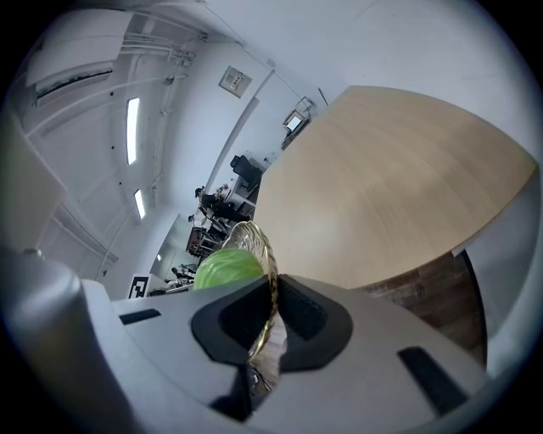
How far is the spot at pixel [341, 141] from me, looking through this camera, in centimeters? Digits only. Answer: 43.4
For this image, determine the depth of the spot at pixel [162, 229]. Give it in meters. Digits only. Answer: 3.884
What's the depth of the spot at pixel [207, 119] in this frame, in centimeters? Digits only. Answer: 231.2
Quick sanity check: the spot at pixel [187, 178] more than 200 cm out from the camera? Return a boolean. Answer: True
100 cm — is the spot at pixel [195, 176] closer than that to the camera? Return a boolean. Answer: False
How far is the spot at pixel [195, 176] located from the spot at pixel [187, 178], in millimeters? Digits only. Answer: 316
